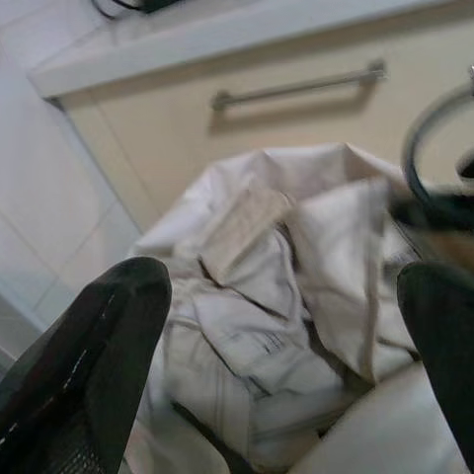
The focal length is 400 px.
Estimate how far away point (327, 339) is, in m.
0.330
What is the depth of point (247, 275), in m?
0.378
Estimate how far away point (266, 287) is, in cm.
37.1
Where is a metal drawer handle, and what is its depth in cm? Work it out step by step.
Location: (223, 99)
Endpoints: (210, 103), (385, 69)
Size in pixels = sqrt((385 - 210)**2 + (103 - 69)**2) = 178 px
Real size ~ 18.7 cm
Depth = focal length * real size / size in pixels = 400 * 18.7 / 178 = 42.0 cm
